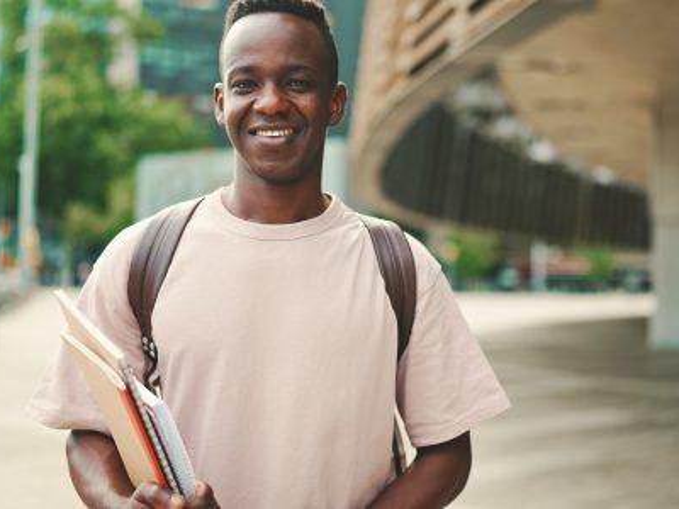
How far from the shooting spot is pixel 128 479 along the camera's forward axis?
1.76 metres

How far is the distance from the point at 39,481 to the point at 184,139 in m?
43.7

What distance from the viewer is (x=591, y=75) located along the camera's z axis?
15.7 m

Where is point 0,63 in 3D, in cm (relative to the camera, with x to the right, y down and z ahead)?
(-1426, -806, 4772)

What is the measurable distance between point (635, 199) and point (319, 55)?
38931 millimetres

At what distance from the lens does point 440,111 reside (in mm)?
26788

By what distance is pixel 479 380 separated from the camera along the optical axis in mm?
1799

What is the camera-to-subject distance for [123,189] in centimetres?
5151

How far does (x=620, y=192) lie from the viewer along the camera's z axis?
125 feet

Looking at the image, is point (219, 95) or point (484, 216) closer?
point (219, 95)

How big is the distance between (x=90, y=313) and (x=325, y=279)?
38 cm

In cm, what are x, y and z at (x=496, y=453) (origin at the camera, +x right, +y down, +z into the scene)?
(106, 135, 740)

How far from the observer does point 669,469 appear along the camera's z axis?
694 cm

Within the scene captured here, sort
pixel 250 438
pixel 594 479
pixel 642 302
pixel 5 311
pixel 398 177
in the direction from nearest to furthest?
pixel 250 438 < pixel 594 479 < pixel 5 311 < pixel 398 177 < pixel 642 302

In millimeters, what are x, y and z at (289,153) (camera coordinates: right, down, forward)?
(-79, -159, 1753)

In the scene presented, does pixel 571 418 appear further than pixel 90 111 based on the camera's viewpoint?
No

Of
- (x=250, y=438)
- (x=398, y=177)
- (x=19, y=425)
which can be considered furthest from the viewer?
(x=398, y=177)

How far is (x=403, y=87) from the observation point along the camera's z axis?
13751 millimetres

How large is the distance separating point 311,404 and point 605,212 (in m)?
38.0

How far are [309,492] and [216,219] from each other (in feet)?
1.48

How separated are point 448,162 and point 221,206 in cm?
2840

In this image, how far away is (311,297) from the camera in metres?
1.70

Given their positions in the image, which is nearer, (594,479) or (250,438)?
(250,438)
